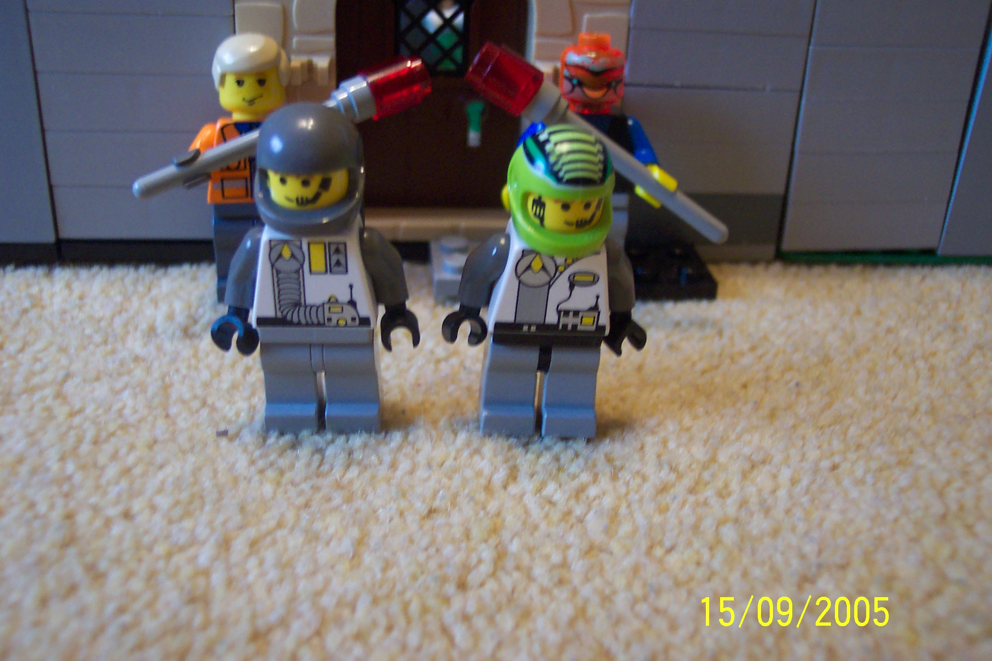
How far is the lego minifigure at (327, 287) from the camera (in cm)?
13.9
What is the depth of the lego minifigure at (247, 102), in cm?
16.9
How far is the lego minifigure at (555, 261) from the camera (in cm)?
13.8
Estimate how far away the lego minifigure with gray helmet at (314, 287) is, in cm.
13.9
